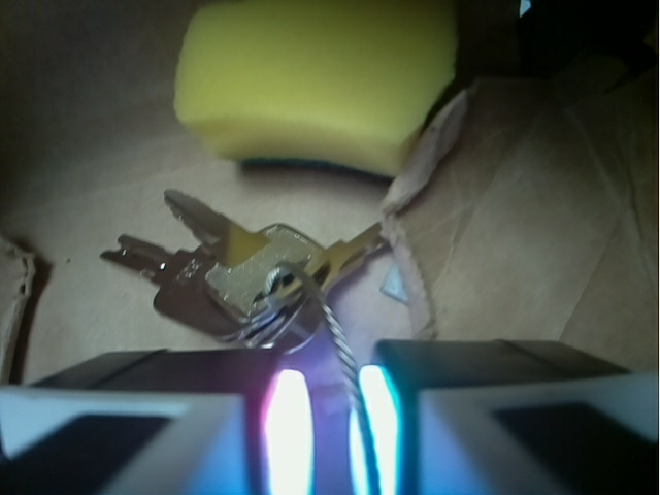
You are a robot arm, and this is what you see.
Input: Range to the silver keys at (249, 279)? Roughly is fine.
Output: Approximately 8 cm.
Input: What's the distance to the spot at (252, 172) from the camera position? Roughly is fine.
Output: Its depth is about 9 cm.
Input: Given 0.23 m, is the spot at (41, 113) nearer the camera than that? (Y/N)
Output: Y
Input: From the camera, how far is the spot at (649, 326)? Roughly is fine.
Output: Close to 7 cm.
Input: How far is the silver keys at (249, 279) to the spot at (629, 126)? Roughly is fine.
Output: That's roughly 9 cm.
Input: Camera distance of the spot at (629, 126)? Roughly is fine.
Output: Somewhere near 7 cm.
